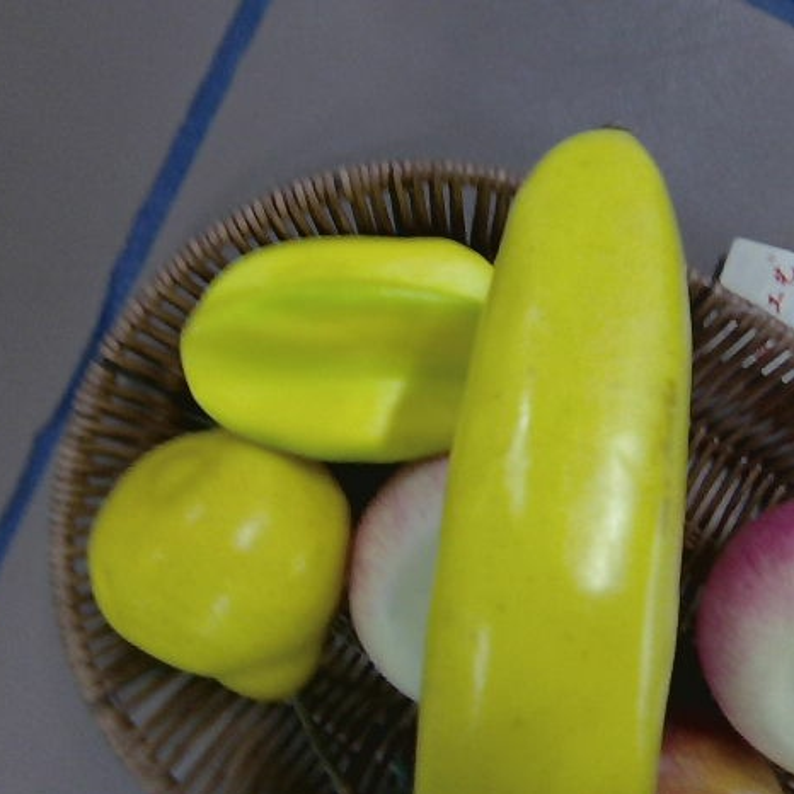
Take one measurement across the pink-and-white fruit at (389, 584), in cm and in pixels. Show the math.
Physical size ≈ 5.7 cm
Edges: (379, 671), (405, 466)
Size in pixels = sqrt((405 - 379)^2 + (671 - 466)^2) = 207 px
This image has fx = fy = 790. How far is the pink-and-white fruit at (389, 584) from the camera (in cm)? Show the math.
Distance from the camera = focal length * physical size / size in pixels = 790 * 5.7 / 207 = 21.8 cm
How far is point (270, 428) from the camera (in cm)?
22.1
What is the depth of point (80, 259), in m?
0.298
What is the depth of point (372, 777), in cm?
27.4
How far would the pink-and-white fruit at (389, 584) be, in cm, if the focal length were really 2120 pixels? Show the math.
Distance from the camera = focal length * physical size / size in pixels = 2120 * 5.7 / 207 = 58.4 cm
